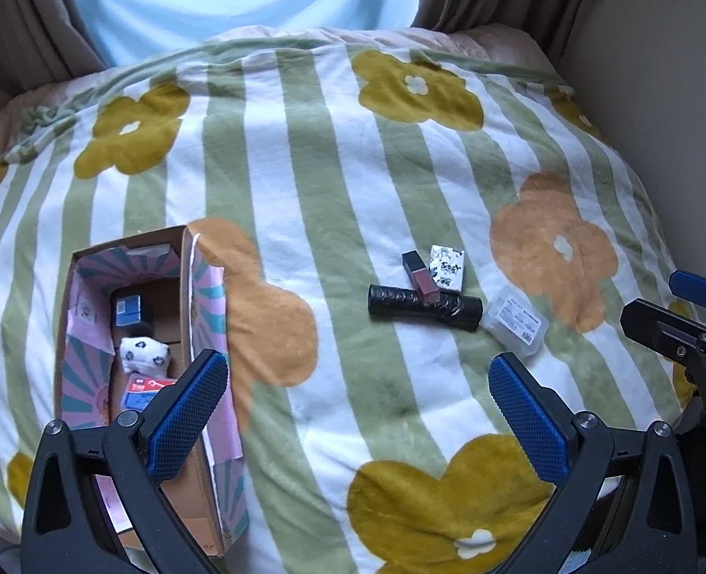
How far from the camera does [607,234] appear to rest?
44.6 cm

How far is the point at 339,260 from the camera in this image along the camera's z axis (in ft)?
1.323

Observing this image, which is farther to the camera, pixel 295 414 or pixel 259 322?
pixel 259 322

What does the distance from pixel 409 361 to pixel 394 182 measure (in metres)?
0.258

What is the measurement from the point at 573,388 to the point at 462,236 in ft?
0.892

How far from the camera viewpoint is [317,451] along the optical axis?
0.302m

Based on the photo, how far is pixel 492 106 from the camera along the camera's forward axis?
1.628ft

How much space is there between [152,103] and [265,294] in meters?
0.481

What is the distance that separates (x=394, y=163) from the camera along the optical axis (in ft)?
1.459

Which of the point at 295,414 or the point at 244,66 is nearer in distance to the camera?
the point at 295,414

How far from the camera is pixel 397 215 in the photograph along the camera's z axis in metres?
0.430

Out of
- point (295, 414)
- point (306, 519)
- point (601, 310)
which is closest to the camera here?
point (306, 519)

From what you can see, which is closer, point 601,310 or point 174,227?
point 174,227

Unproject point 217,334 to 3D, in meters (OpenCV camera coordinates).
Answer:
(-0.153, 0.055, 0.327)

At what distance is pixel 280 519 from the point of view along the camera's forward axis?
256 millimetres

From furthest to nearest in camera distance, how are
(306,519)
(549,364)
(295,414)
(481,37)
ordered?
(481,37) > (549,364) > (295,414) > (306,519)

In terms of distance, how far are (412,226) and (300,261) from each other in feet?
0.535

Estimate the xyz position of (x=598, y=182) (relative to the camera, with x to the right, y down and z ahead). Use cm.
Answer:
(49.5, -20.2, 45.7)

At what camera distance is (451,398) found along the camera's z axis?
344 millimetres

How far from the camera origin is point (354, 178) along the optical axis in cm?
43.8

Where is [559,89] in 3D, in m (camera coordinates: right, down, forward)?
(0.607, -0.568, 0.625)

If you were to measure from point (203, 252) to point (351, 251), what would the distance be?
199 mm

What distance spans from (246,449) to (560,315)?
1.475 feet
